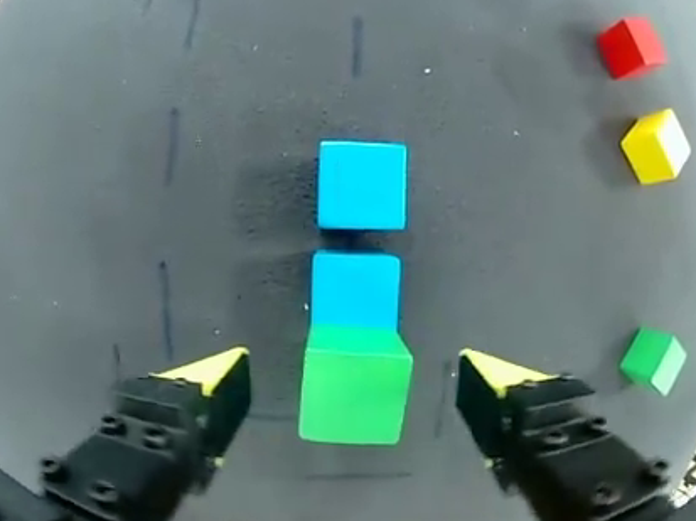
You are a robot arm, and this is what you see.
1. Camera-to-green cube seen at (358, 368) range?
9.2cm
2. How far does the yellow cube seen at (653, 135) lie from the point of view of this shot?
13.5cm
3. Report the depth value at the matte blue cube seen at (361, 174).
12.1cm
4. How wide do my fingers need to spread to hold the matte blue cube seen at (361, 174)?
3.0cm
